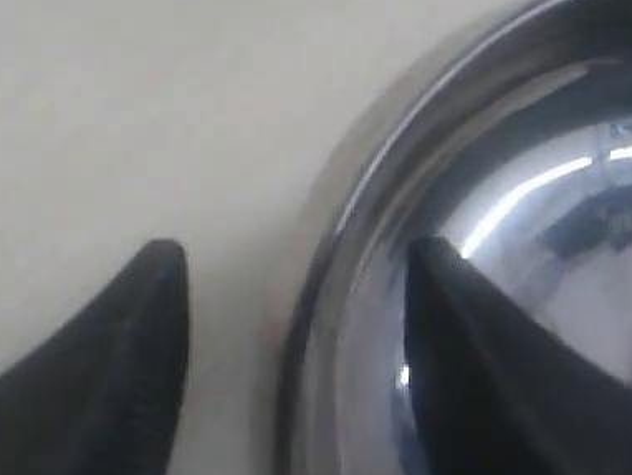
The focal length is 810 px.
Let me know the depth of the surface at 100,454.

0.087 m

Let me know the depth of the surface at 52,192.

0.158 m

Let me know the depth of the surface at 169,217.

0.165 m

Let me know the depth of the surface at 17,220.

0.157 m

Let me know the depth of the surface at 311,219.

0.171 m

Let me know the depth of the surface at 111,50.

0.159 m

